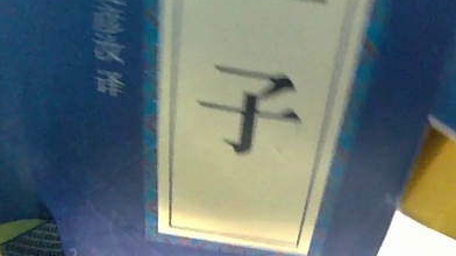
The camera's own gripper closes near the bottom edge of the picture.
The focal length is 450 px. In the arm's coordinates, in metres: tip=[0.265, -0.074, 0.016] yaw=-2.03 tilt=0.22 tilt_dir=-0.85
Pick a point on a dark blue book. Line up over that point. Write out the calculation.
Dark blue book: pixel (270, 21)
Going straight down, the gripper lands at: (275, 244)
Gap right in the image ≈ -0.002 m
Gap up in the image ≈ 0.047 m
Image right, in the arm's axes = (cos(yaw), sin(yaw)) = (cos(-2.03), sin(-2.03)) = (-0.443, -0.896)
Image up, in the arm's axes = (-sin(yaw), cos(yaw)) = (0.896, -0.443)
Move = gap right × image right + gap up × image up = -0.002 × (-0.443, -0.896) + 0.047 × (0.896, -0.443) = (0.043, -0.019) m
Goal = tip + move = (0.265, -0.074) + (0.043, -0.019) = (0.308, -0.093) m
Length of the move = √(0.043² + (-0.019)²) = 0.047 m
Lined up to begin with (within 0.02 m)? 0.047 ≥ 0.02, so no
